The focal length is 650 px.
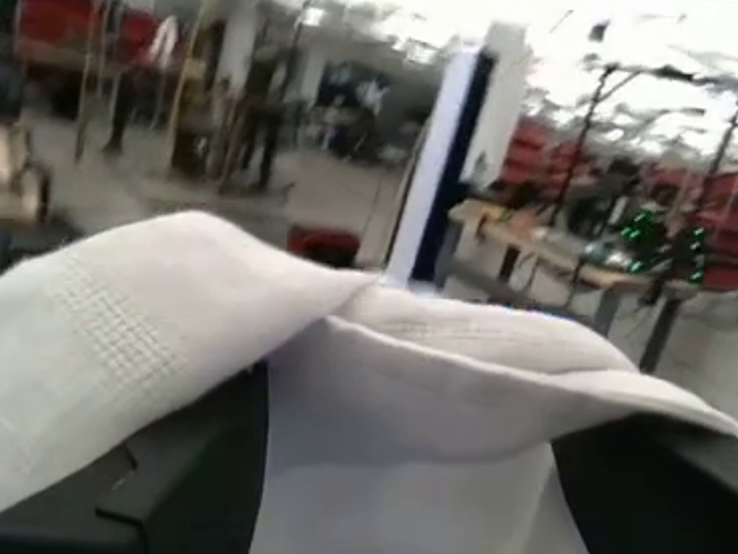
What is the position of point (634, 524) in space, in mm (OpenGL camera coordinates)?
(33, -31, -81)

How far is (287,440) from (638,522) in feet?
0.18

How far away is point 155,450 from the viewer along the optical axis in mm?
72

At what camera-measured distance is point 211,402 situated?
87mm

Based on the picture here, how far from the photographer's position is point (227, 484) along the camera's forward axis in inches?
3.15

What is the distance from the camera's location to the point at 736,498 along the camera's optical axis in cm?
6.5

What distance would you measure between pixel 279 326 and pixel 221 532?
0.03 m

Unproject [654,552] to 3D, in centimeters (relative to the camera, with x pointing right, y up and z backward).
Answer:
(3.4, -3.3, -7.7)

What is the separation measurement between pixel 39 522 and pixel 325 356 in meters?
0.05

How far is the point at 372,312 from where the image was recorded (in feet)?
0.35

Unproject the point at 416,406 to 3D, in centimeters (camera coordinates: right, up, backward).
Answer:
(0.7, -1.9, -9.8)

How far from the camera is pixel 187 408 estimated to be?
0.09m

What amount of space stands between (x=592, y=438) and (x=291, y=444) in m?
0.05

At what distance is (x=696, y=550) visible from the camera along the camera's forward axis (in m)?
0.07

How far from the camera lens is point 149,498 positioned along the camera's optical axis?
0.06 meters

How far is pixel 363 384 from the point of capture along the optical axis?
99 mm
